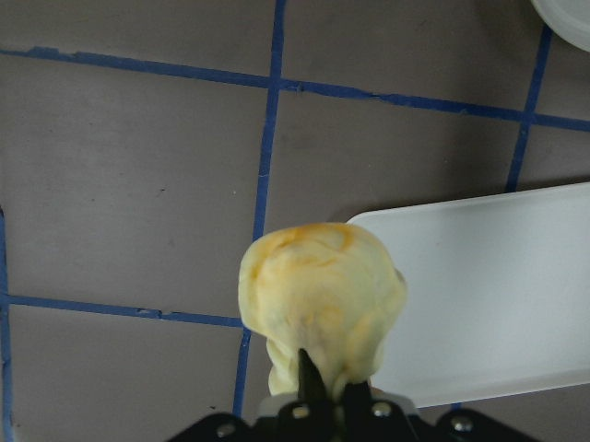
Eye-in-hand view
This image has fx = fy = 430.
range to the point at (61,176) = 396 millimeters.
depth of the point at (500,61) = 384 millimeters.
the point at (64,183) depth value = 398 millimeters.
depth to the point at (328,178) = 405 millimeters.
real distance the point at (196,343) to the point at (238,184) = 172 millimeters.
lens-to-point at (518,57) distance = 384 millimeters.
the point at (238,184) camera distance = 404 millimeters.
